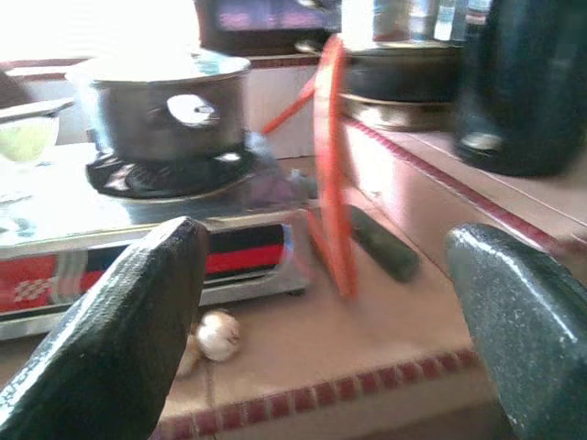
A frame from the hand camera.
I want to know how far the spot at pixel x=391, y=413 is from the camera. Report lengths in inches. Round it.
13 inches.
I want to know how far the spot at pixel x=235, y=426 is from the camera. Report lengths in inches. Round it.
12 inches.
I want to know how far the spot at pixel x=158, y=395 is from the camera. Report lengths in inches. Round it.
3 inches.
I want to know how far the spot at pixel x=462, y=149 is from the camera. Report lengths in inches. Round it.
18 inches.
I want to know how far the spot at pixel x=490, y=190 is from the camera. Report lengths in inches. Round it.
16 inches.
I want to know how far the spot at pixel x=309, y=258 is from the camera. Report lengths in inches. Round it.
15 inches.
